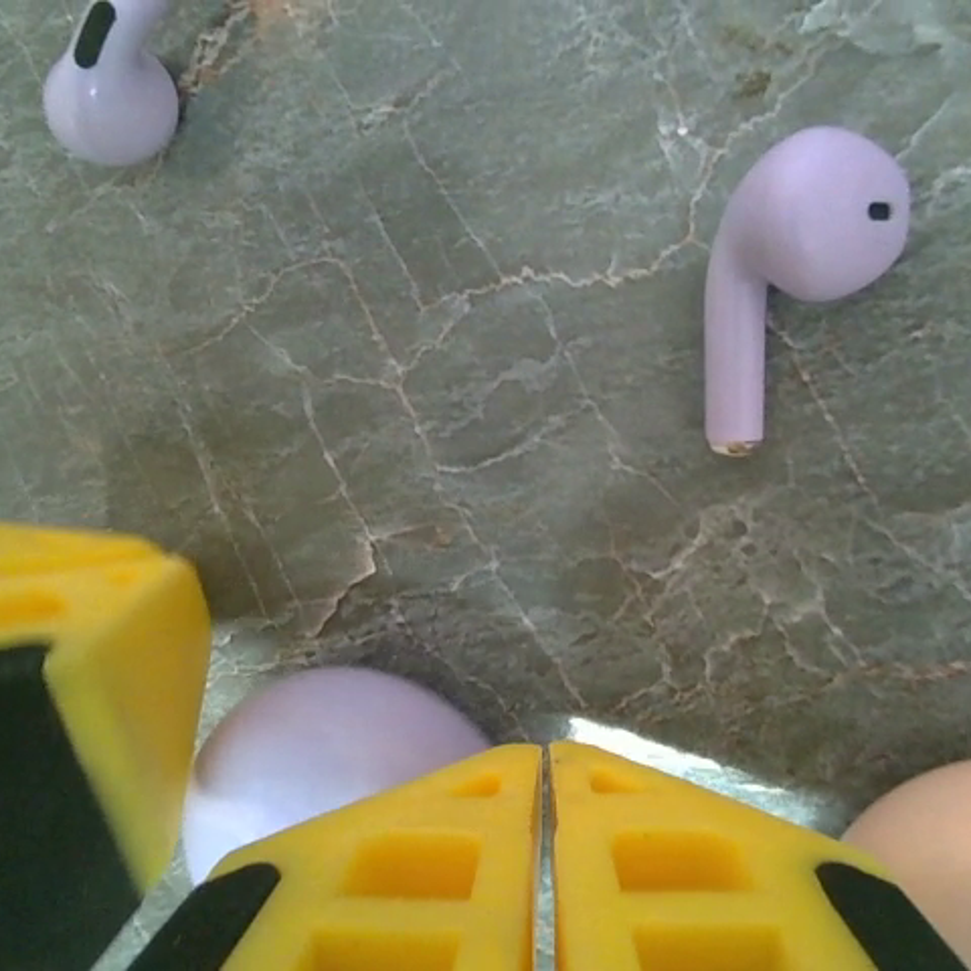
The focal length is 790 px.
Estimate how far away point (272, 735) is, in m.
0.10
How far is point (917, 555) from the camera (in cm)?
8.6
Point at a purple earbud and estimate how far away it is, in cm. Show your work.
Position in the image: (814, 223)
Opposite edges: (706, 371), (874, 145)
Apparent size = √((874 − 706)² + (371 − 145)²) = 282 px
Actual size ≈ 2.6 cm
Depth = focal length × actual size / apparent size = 790 × 2.6 / 282 = 7.3 cm
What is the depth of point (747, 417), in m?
0.08
